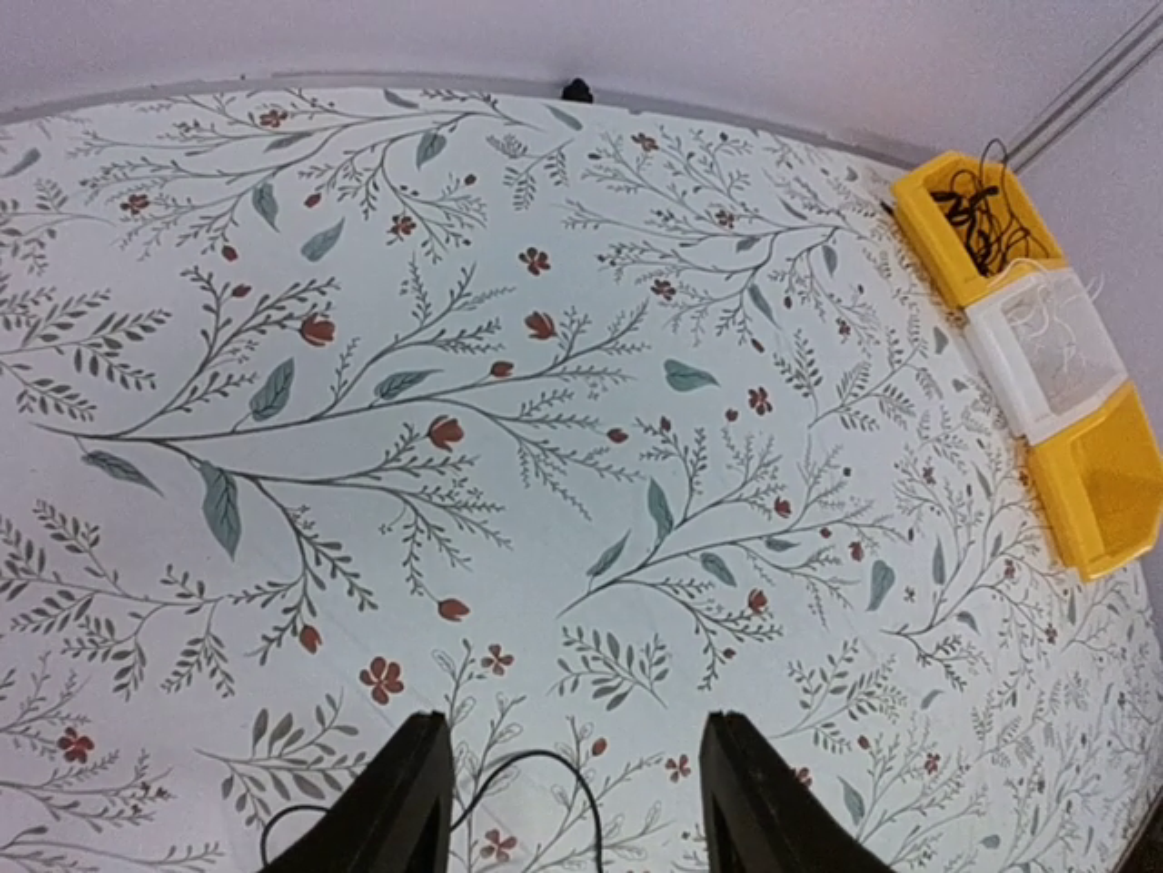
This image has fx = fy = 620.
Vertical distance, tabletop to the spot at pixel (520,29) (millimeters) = 28
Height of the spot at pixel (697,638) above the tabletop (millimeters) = 0
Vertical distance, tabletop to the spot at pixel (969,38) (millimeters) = 150
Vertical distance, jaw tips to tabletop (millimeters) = 143
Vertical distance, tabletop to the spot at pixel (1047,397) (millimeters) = 46
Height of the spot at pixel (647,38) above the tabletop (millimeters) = 38
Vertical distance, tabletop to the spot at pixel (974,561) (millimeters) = 0
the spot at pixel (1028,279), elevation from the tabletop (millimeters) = 76
